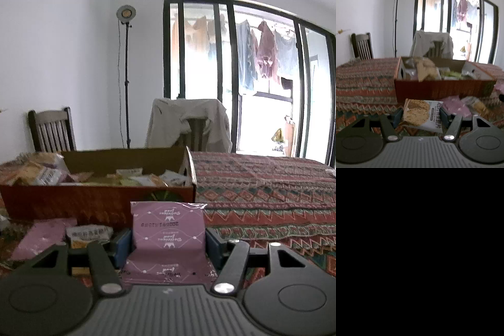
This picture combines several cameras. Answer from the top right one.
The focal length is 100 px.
(1) How far away does the patterned tablecloth at (x=357, y=80) sit from the point where this was shot?
Solution: Somewhere near 35.1 cm.
(2) Find the distance between pixel (x=487, y=144) and the camera.
Solution: 4.2 cm, roughly.
(3) quick q: the open cardboard box at (x=442, y=89) under 40 cm from the cam? (yes/no)
Solution: yes
(4) How much is the distance from the open cardboard box at (x=442, y=89) to pixel (x=389, y=16)?
Solution: approx 194.5 cm
(5) I'm trying to figure out if the white cracker packet at (x=422, y=115) or pixel (x=481, y=60) is closer to the camera. Which?
Solution: That would be the white cracker packet at (x=422, y=115).
(6) how much deeper in the frame is pixel (x=389, y=16) than pixel (x=496, y=124)
Solution: About 131.6 cm further away.
